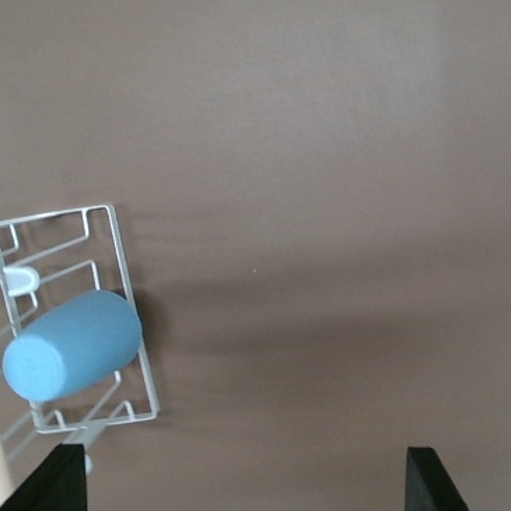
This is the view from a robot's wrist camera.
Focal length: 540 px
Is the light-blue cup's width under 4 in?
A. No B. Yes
B
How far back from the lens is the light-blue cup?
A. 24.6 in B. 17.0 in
B
